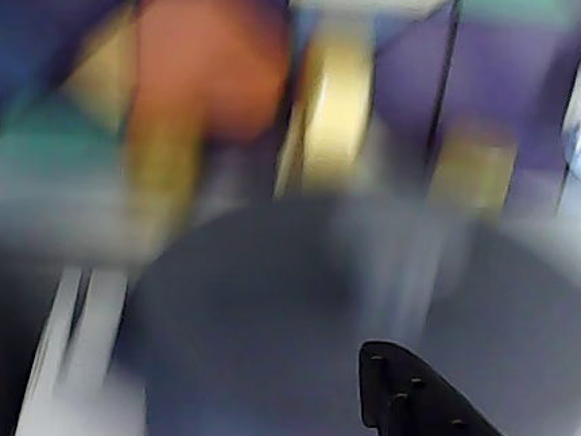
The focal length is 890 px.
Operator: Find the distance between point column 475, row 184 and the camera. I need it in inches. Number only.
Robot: 12
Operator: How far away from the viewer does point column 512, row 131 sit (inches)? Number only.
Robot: 13
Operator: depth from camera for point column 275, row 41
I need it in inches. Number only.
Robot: 12
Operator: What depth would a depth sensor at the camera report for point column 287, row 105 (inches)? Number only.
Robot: 12
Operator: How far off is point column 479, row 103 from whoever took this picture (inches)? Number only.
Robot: 12
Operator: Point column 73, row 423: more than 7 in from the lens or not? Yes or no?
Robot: Yes.
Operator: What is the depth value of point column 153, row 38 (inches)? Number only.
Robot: 12
